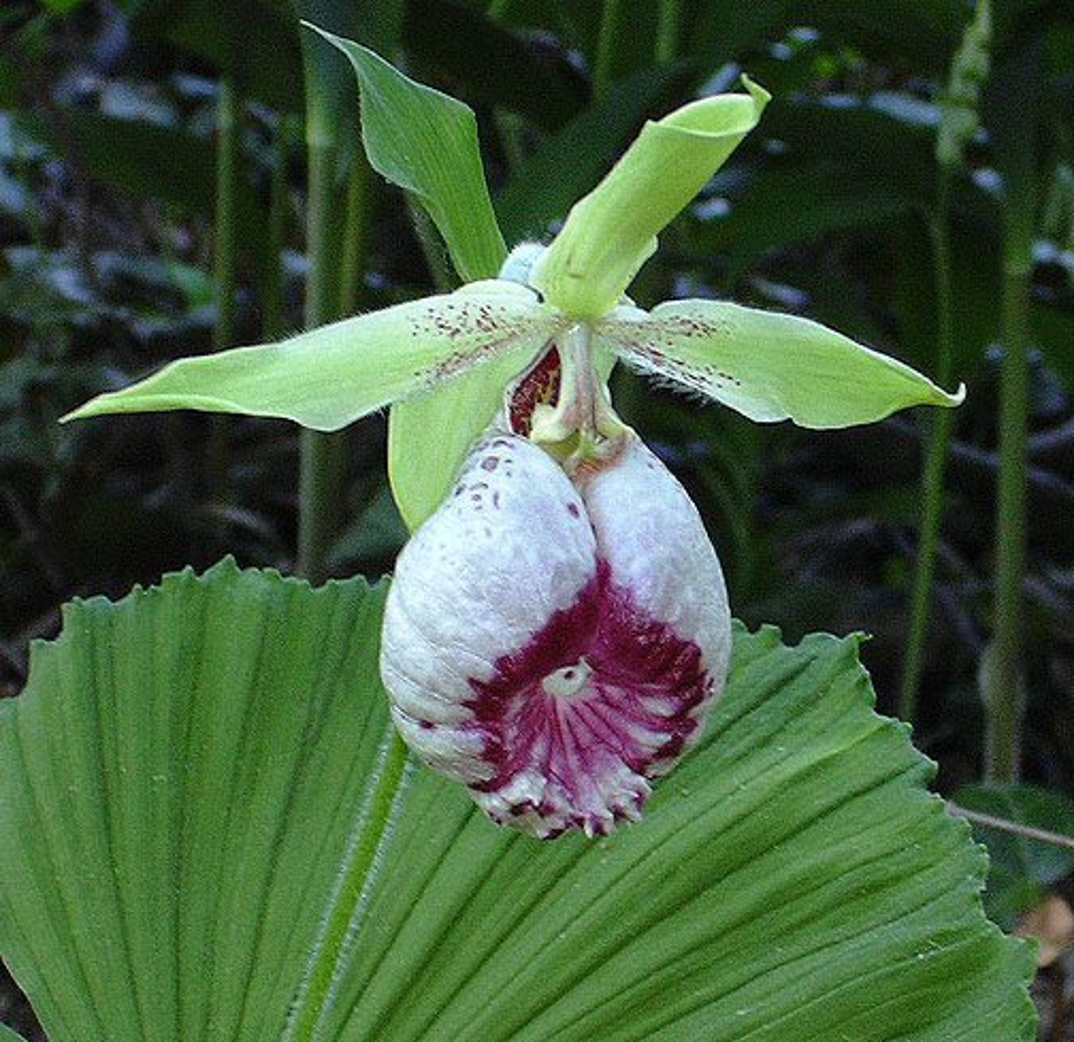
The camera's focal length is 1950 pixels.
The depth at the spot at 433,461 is 22.2cm.
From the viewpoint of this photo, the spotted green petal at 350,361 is 20.9cm away.
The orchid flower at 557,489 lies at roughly 20.0cm from the camera.
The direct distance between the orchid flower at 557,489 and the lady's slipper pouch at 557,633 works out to 1.6cm.
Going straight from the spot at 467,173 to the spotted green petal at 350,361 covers 2.4cm.
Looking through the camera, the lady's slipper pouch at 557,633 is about 19.3cm away.
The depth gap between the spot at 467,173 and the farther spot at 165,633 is 5.1cm.
